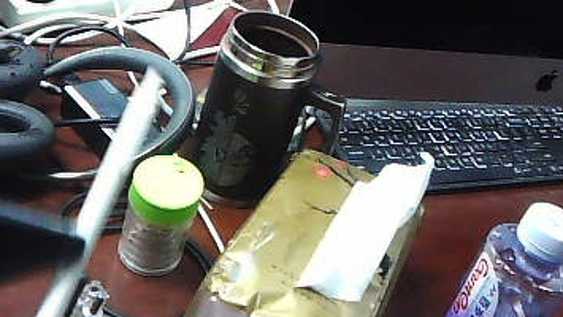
Q1. Can you estimate how wide the green-lidded jar at column 164, row 194 actually is? Tell me briefly.
A1. Somewhere near 4.6 cm.

Q2. What size is the green-lidded jar at column 164, row 194 along its longest edge? Tell me briefly.
A2. I'd put the green-lidded jar at column 164, row 194 at 9.3 cm.

